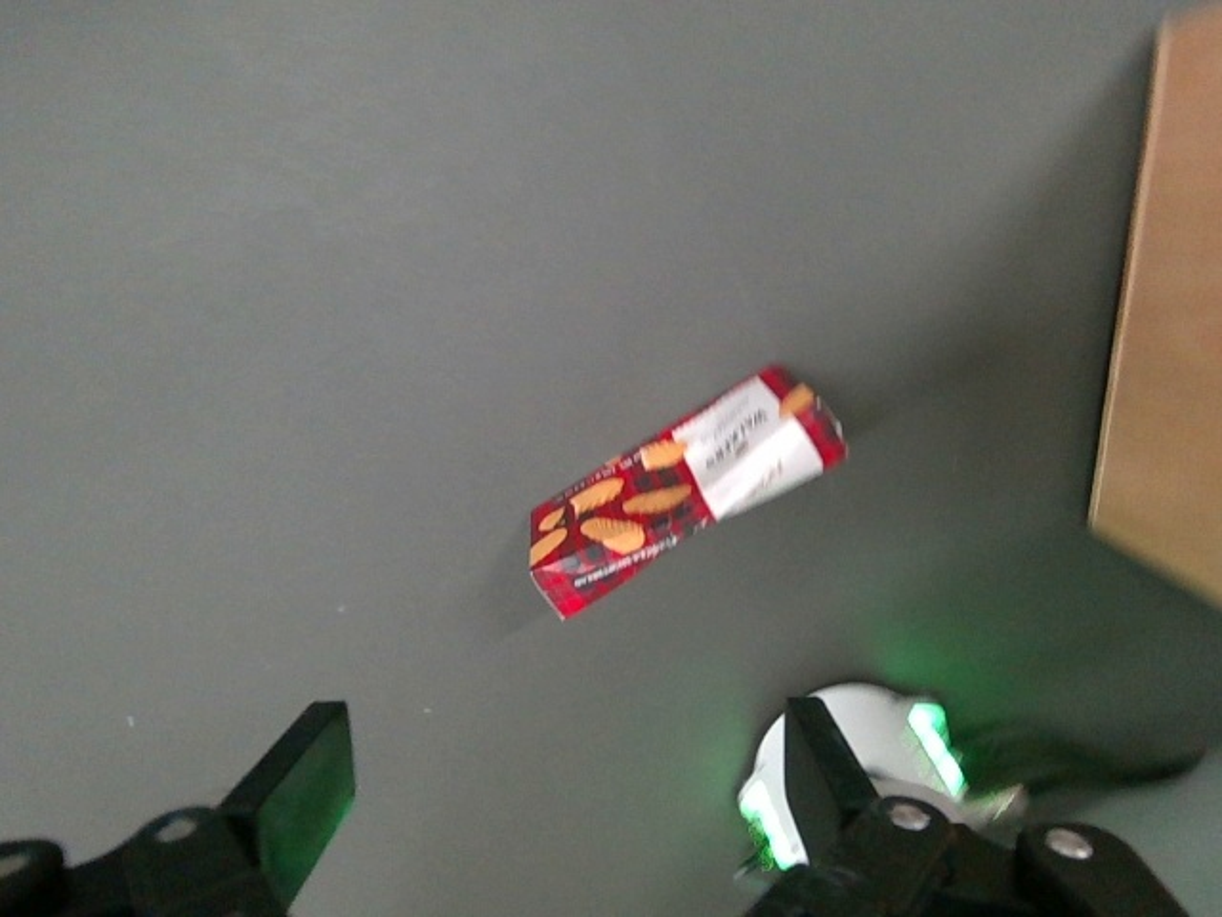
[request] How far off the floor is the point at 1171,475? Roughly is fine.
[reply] 84mm.
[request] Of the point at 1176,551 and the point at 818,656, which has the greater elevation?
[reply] The point at 1176,551.
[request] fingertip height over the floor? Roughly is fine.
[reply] 383mm.
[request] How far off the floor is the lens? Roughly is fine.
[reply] 520mm.
